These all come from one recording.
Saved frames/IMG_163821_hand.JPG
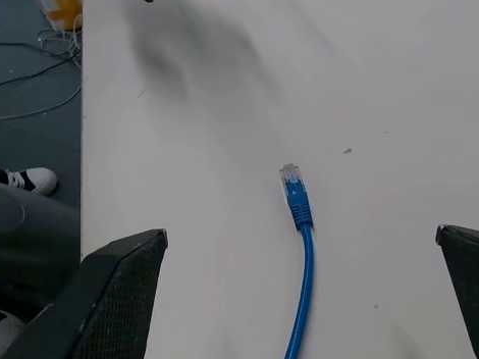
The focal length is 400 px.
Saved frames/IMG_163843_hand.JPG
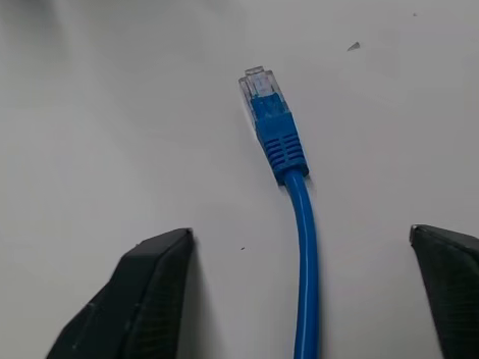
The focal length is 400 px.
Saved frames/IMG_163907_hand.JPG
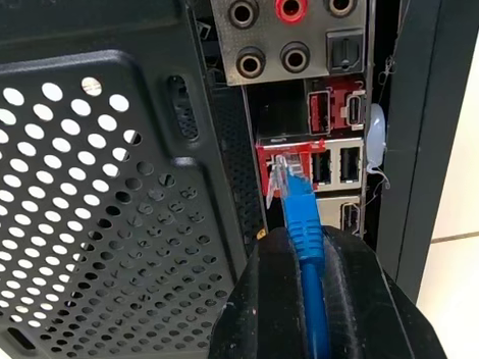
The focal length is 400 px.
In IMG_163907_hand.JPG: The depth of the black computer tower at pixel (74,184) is 0.122 metres.
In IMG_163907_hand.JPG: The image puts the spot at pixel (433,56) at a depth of 0.099 metres.
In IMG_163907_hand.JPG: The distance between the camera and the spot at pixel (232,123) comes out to 0.122 metres.
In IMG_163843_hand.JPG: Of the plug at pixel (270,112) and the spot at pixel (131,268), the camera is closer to the spot at pixel (131,268).
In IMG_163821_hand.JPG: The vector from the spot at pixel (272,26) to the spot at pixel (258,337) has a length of 0.257 metres.
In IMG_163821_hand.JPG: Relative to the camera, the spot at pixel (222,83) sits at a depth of 0.297 metres.
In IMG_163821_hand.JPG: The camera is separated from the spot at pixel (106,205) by 0.228 metres.
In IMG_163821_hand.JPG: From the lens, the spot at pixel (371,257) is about 0.191 metres away.
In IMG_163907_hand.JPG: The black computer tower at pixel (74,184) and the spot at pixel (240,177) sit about 0.050 metres from each other.
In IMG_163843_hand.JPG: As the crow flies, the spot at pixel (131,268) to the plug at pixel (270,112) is 0.063 metres.
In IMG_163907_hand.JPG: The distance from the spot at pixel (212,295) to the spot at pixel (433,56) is 0.111 metres.
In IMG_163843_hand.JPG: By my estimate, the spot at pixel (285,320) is 0.092 metres from the camera.
